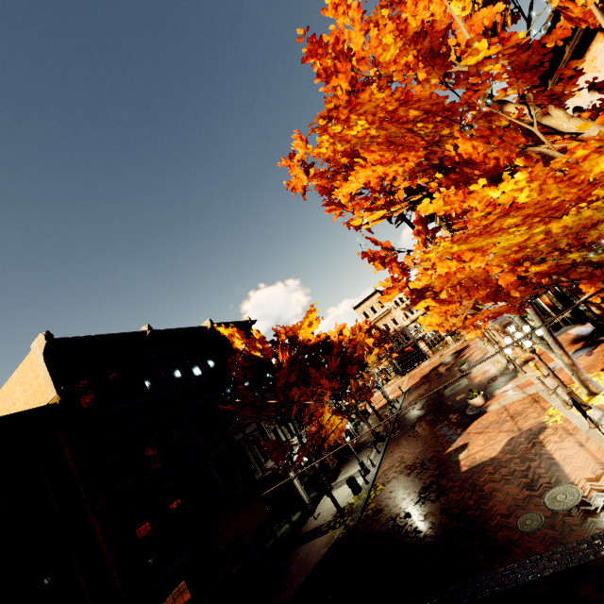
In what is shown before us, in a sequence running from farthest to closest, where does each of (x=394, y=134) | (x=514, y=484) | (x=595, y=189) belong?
(x=514, y=484) > (x=394, y=134) > (x=595, y=189)

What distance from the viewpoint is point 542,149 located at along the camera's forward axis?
3246 mm

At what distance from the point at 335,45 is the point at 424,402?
27.6m

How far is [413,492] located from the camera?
1362 cm

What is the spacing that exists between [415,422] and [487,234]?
75.6 ft

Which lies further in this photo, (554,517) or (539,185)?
(554,517)

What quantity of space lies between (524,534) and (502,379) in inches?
525

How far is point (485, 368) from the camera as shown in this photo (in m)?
24.0

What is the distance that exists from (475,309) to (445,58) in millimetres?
9736

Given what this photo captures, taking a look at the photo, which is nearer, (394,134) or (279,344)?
(394,134)

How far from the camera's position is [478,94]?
307 centimetres

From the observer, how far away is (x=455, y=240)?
3.12 metres

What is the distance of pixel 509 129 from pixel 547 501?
10.1 meters

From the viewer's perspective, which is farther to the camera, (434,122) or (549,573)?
(549,573)

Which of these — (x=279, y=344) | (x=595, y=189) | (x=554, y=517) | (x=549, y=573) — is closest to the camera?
(x=595, y=189)

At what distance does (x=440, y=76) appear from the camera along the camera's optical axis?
359cm

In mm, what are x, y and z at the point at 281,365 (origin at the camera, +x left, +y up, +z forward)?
(1123, -3527, 16719)

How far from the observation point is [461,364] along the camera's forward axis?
26422 millimetres

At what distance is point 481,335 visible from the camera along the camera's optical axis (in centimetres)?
2141

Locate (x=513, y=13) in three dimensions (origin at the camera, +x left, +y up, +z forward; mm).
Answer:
(-2861, 3893, 4078)

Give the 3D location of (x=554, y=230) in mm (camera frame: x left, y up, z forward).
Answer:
(-2700, 762, 3230)

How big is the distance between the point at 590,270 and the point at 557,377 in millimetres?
10014

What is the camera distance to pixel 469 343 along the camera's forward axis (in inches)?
1527
